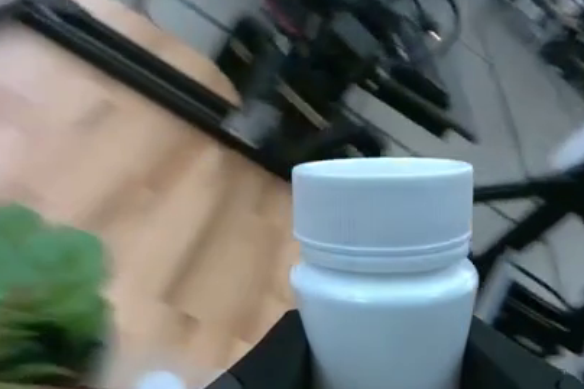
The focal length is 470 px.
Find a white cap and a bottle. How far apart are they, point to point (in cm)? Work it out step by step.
White cap: at (380, 208), depth ≈ 7.7 cm
Bottle: at (383, 278), depth ≈ 8.1 cm
Gap in the image plane ≈ 1.2 cm
Depth gap = 8.1 - 7.7 = 0.4 cm
Straight-line distance = sqrt(gap in the image plane^2 + depth gap^2) = sqrt(1.2^2 + 0.4^2) = 1.3 cm
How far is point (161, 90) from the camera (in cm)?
68.9
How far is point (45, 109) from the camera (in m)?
0.564
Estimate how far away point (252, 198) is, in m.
0.673
